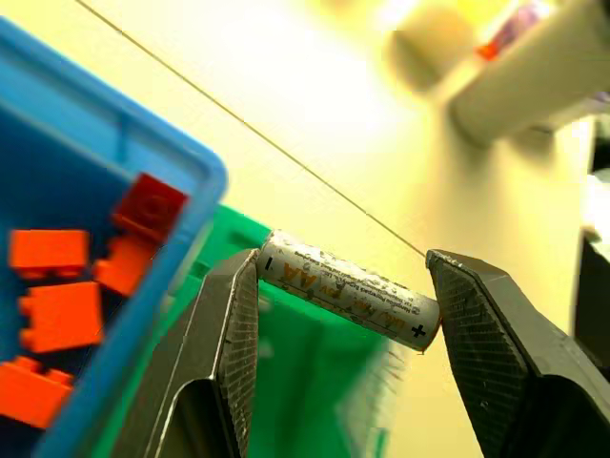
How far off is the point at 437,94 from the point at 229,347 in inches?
16.38

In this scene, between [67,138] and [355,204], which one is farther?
[355,204]

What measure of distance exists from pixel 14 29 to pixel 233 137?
14.1 centimetres

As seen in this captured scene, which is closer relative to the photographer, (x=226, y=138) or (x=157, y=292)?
(x=157, y=292)

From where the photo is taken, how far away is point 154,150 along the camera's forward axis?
186 millimetres

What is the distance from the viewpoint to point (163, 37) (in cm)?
27.2

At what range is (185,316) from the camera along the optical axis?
7.0cm

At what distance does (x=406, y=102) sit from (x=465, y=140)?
0.286ft

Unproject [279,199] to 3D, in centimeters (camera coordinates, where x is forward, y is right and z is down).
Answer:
(28.3, -1.5, -2.1)

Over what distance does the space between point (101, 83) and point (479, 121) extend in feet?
1.224

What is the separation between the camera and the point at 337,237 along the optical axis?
0.301m

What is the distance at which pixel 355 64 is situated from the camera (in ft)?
1.192

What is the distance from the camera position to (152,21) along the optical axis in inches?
10.70

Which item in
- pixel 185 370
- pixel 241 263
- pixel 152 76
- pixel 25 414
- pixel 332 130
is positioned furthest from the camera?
pixel 332 130

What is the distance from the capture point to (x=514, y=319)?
0.065 metres

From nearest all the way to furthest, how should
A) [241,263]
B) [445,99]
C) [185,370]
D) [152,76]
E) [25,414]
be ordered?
[185,370], [241,263], [25,414], [152,76], [445,99]

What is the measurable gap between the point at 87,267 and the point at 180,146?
7.9cm

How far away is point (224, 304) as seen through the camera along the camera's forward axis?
7.1 centimetres

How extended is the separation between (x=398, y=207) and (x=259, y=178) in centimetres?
13.5

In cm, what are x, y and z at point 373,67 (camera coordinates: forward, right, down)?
(37.4, 7.3, -16.0)

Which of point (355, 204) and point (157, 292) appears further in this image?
point (355, 204)

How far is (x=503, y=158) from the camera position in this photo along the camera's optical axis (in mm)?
444

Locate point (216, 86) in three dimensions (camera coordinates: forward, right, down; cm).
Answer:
(28.3, -6.3, -10.7)
